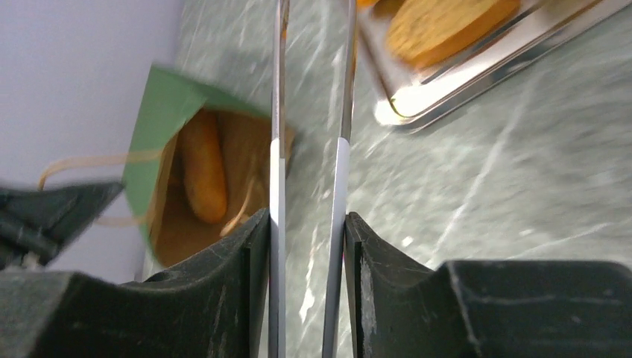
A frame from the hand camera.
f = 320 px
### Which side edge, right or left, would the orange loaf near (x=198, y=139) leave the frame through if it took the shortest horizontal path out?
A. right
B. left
B

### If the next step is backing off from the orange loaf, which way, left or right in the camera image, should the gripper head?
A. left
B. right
B

